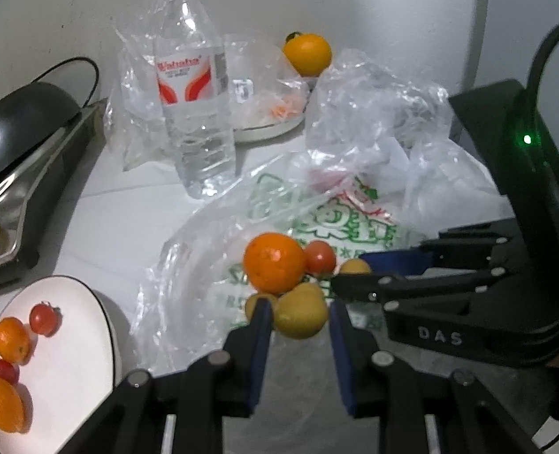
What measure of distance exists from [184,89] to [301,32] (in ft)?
1.424

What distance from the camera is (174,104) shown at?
21.2 cm

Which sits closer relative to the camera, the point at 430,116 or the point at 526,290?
the point at 526,290

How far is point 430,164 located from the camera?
9.47 inches

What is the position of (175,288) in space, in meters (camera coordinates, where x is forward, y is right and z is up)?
(0.153, -0.063, -0.036)

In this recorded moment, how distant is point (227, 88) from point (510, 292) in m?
0.263

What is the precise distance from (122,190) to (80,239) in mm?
89

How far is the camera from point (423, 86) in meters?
0.208

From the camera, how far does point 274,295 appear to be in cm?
17.9

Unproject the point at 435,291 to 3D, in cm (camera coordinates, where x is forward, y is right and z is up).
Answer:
(10.8, 7.2, -2.9)

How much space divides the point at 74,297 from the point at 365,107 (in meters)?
0.300

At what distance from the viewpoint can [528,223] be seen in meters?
0.063

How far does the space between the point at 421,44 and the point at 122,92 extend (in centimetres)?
70.5

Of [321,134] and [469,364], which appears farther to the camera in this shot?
[321,134]

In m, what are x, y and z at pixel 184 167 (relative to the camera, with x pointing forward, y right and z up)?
(0.260, -0.097, 0.061)

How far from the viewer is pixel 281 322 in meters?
0.118

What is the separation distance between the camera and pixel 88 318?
161 millimetres

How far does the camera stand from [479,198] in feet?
0.692

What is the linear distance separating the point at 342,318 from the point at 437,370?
10.9 centimetres

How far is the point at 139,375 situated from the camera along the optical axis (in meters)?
0.066

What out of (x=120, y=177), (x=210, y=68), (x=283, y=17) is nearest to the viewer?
(x=210, y=68)

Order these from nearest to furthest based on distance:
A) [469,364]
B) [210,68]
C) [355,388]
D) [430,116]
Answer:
[355,388]
[469,364]
[210,68]
[430,116]

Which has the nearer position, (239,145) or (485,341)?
(485,341)
